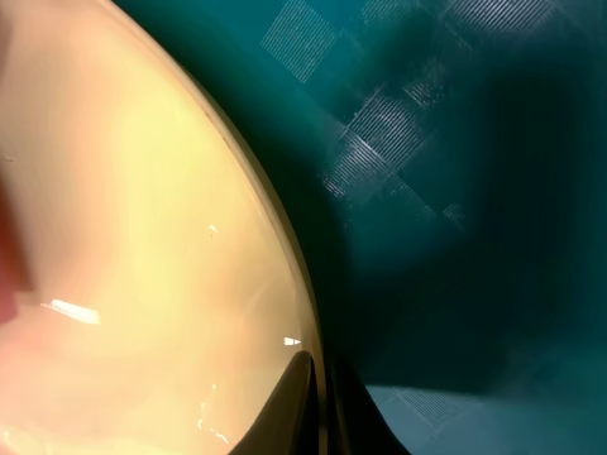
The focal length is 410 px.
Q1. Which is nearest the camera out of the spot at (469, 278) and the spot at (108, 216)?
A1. The spot at (469, 278)

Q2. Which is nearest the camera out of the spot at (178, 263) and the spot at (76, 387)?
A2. The spot at (178, 263)

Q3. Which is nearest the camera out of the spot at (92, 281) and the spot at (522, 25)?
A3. The spot at (522, 25)

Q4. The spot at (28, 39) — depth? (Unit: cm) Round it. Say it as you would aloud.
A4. Ten centimetres

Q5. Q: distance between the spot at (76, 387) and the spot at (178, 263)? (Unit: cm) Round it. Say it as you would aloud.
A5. Six centimetres

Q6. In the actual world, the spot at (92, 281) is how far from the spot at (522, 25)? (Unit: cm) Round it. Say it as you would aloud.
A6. Eleven centimetres

